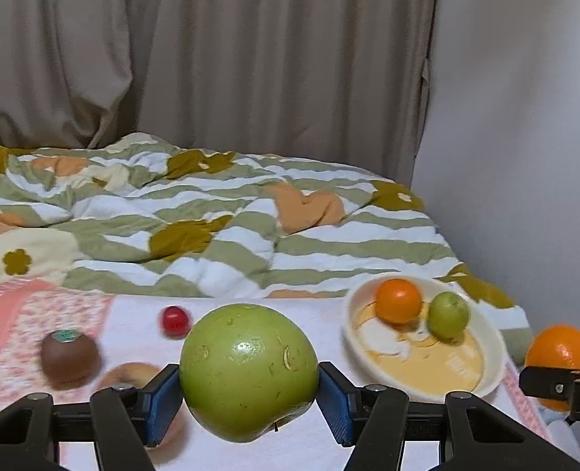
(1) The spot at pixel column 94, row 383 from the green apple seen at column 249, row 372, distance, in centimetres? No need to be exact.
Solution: 27 centimetres
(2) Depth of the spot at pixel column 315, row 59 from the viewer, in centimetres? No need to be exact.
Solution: 136 centimetres
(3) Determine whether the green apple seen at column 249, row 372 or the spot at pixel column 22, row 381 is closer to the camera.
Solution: The green apple seen at column 249, row 372
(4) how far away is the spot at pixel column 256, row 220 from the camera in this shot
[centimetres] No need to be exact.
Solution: 89 centimetres
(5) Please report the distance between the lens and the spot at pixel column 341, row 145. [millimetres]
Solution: 1595 millimetres
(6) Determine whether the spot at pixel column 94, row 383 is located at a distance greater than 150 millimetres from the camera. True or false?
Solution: True
